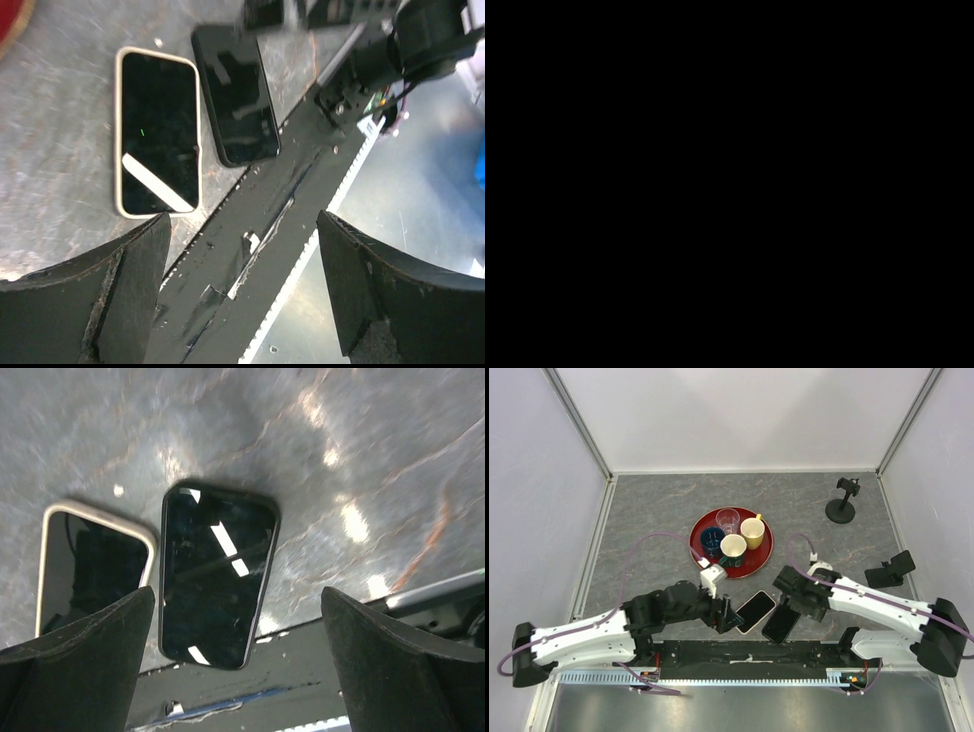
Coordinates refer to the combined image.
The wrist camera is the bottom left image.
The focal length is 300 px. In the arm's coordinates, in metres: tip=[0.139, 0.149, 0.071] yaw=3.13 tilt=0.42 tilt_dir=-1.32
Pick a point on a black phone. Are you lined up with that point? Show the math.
Black phone: pixel (216, 573)
Where the gripper would land: (246, 546)
Offset right in the picture ≈ -0.021 m
Offset up in the picture ≈ -0.021 m
Picture right, in the arm's axes = (cos(yaw), sin(yaw)) = (cos(3.13), sin(3.13)) = (-1.000, 0.012)
Picture up, in the arm's axes = (-sin(yaw), cos(yaw)) = (-0.012, -1.000)
Move = offset right × picture right + offset up × picture up = -0.021 × (-1.000, 0.012) + (-0.021) × (-0.012, -1.000) = (0.021, 0.021) m
Target = tip + move = (0.139, 0.149) + (0.021, 0.021) = (0.160, 0.170) m
Distance to move = √(0.021² + 0.021²) = 0.030 m
Lined up (within 0.02 m)? 0.030 ≥ 0.02, so no
